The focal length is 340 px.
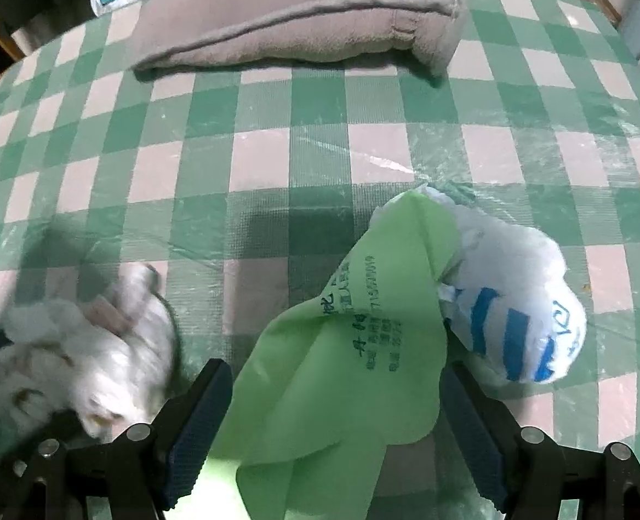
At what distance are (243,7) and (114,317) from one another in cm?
17.0

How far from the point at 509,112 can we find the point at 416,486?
0.194m

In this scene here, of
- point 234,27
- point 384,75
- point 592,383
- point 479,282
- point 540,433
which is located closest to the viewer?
point 540,433

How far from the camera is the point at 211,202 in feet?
0.519

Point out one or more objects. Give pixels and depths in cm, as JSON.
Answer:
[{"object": "light green bag", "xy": [333, 391], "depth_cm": 11.9}]

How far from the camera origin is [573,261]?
0.134 meters

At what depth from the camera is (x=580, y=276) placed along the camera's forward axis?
0.131 meters

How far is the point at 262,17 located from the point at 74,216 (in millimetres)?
152

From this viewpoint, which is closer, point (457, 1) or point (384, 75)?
point (457, 1)

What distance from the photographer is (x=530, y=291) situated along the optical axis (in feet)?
0.284

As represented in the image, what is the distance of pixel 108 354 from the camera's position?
0.115 metres

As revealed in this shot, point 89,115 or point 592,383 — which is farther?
point 89,115

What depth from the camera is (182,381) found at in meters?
0.136

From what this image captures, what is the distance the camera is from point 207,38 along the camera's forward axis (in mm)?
152

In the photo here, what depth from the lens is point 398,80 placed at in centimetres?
16.7

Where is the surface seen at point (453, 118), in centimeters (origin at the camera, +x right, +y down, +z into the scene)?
(7.0, -7.7, 15.9)

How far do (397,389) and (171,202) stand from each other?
5.45 inches

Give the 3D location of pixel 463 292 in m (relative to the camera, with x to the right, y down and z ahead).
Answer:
(0.044, 0.010, 0.098)
